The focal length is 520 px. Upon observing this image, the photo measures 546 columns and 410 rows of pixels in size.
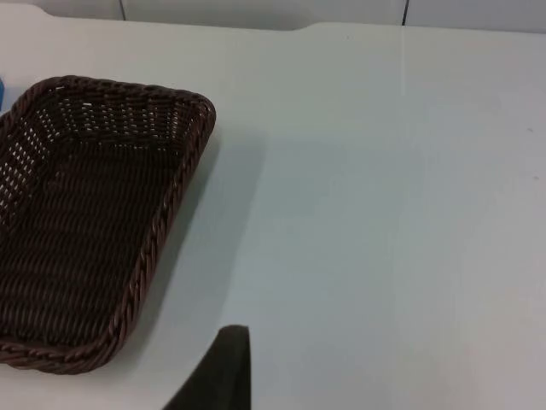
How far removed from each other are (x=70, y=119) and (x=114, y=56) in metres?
0.176

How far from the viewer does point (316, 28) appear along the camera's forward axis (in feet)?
2.372

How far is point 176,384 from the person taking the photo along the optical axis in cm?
39.4

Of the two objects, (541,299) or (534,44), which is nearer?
(541,299)

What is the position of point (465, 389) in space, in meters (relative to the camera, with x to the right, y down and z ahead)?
(0.142, 0.125, 0.386)

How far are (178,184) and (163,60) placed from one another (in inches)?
11.93

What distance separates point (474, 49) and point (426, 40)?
6.3cm

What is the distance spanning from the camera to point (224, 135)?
0.581 m

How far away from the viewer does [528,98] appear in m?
0.612

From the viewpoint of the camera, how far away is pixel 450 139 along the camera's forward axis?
0.568m

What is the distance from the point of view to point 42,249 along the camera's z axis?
0.469m

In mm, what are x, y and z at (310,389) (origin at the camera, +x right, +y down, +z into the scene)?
(28, 126, 388)

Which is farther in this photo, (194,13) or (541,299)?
(194,13)

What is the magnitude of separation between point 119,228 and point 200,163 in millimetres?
116

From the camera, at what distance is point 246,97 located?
0.626 metres

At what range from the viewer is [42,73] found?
2.189ft

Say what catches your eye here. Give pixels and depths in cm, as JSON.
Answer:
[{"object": "basket", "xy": [163, 231], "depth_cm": 39.4}]

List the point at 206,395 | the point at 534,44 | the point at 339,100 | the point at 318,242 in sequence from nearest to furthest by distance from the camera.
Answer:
1. the point at 206,395
2. the point at 318,242
3. the point at 339,100
4. the point at 534,44
